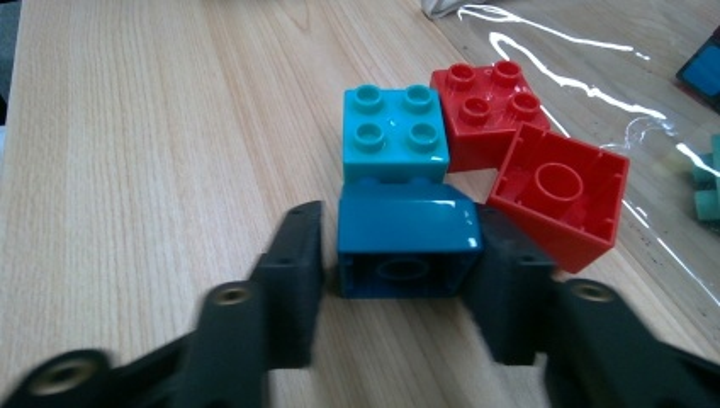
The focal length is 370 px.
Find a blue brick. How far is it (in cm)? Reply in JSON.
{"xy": [393, 128], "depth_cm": 11.4}
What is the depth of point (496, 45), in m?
0.165
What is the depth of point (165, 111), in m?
0.144
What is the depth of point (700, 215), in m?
0.116
